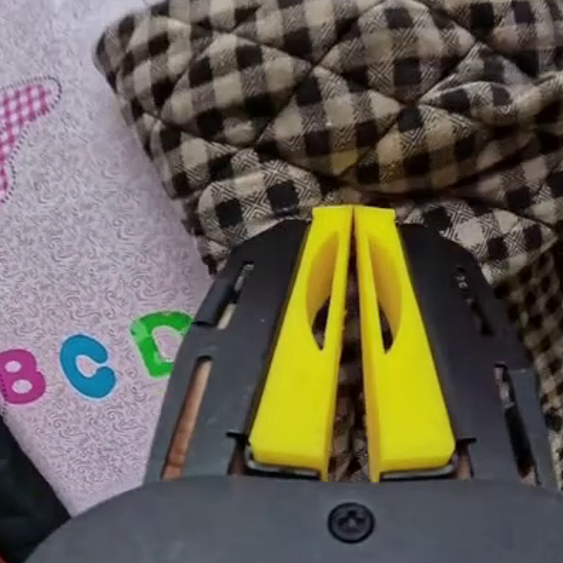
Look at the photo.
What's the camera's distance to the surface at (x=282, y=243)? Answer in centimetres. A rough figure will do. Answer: 11 cm
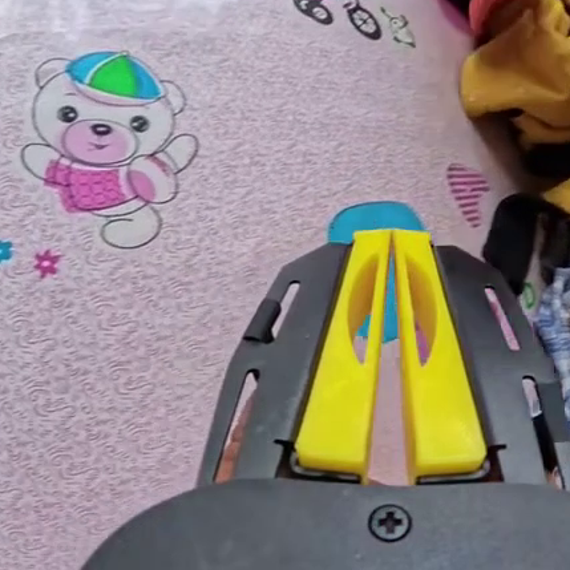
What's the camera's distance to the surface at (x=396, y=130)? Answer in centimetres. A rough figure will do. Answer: 33 cm
